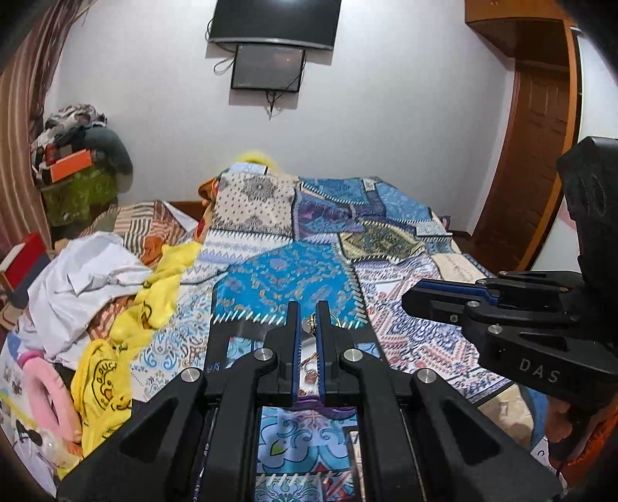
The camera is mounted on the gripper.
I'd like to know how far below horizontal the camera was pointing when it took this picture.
around 31 degrees
